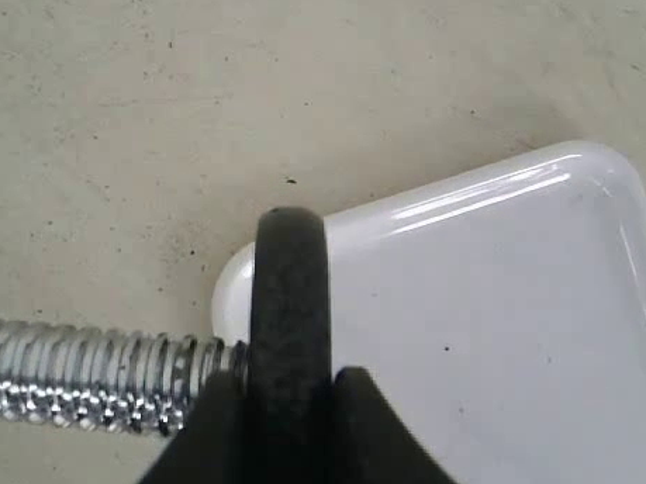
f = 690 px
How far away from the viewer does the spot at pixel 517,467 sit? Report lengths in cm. Approximately 30.6 cm.
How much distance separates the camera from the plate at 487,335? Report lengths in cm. Approximately 30.5 cm.
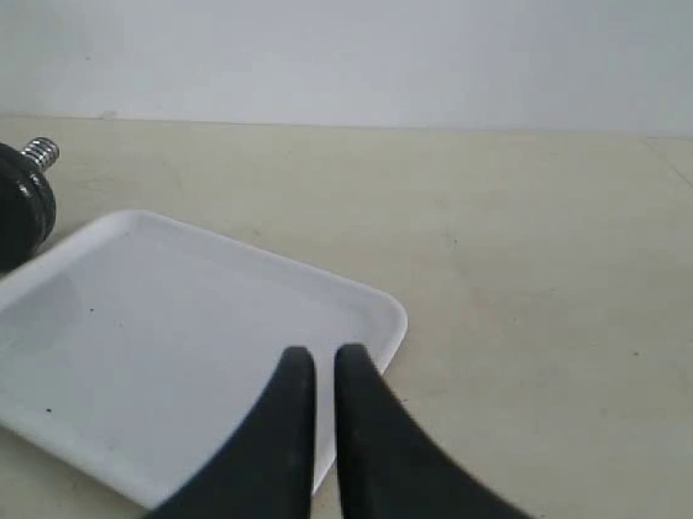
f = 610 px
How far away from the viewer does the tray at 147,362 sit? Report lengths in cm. Approximately 36.3 cm.
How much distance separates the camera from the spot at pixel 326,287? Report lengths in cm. Approximately 42.5 cm.
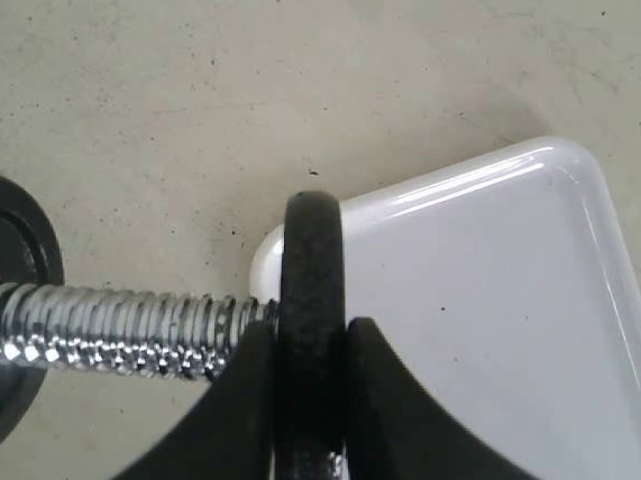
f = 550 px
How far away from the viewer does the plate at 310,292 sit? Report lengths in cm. Approximately 10.3 cm.
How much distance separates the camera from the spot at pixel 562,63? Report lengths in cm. Approximately 30.6 cm.
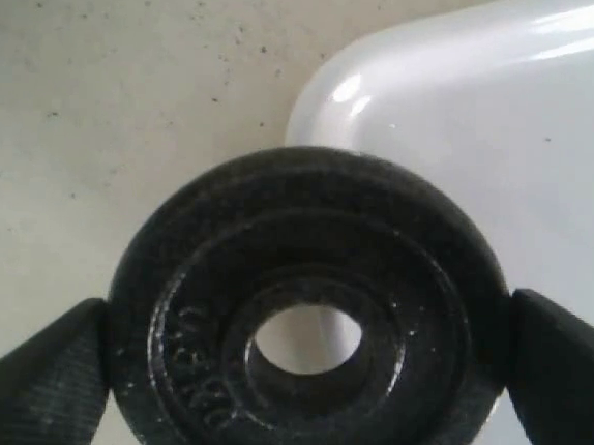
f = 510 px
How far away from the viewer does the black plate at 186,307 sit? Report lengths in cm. Approximately 9.8 cm.
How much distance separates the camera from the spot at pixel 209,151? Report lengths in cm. Approximately 14.5 cm.
